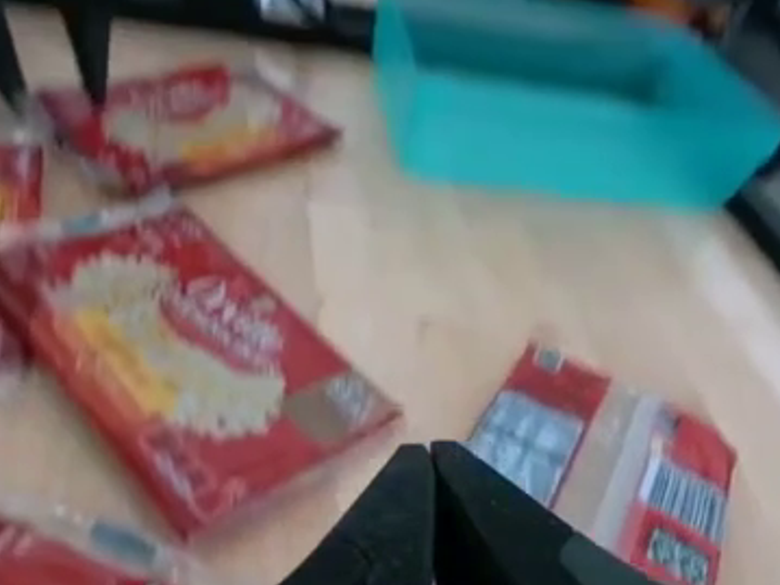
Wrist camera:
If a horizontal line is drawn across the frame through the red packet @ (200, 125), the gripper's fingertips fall below it.
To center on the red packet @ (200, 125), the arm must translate left.
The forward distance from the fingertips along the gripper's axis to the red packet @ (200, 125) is 33.6 centimetres.
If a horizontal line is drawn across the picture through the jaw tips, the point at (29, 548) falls below it.
